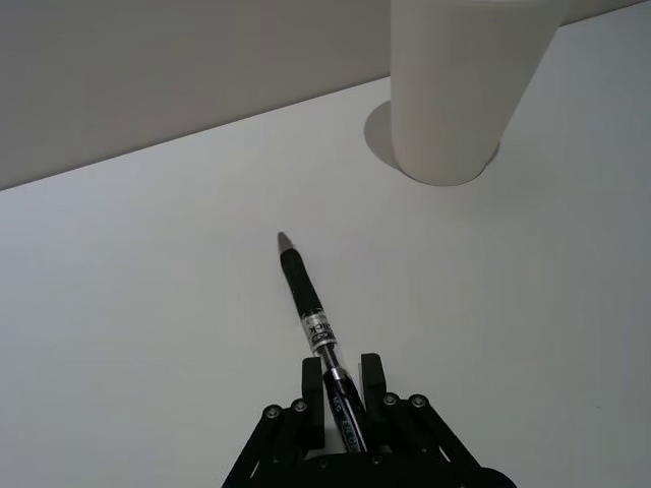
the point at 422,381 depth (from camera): 180mm
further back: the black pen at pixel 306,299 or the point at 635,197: The point at 635,197
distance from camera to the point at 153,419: 168mm
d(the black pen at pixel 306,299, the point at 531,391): 110mm
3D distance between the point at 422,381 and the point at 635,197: 186mm
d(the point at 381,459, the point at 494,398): 83mm
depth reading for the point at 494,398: 177mm
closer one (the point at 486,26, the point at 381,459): The point at 381,459
